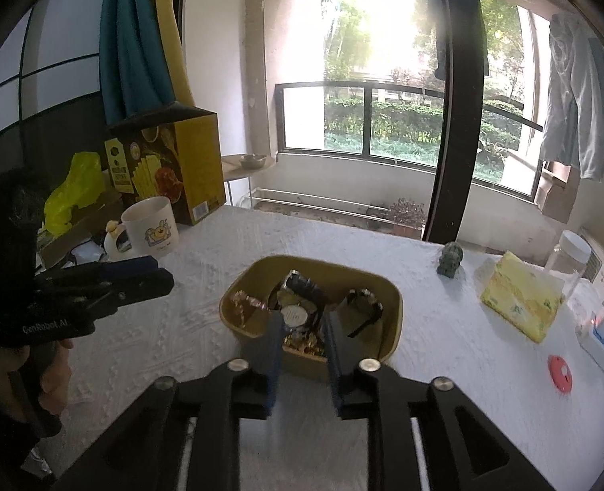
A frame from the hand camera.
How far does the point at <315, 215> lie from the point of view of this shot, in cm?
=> About 205 cm.
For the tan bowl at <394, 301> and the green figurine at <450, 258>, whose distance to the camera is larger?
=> The green figurine.
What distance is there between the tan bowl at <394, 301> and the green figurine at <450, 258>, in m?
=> About 0.15 m.
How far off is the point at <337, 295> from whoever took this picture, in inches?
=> About 11 in.
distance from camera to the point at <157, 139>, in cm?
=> About 38 cm.
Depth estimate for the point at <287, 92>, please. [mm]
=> About 1811 mm.
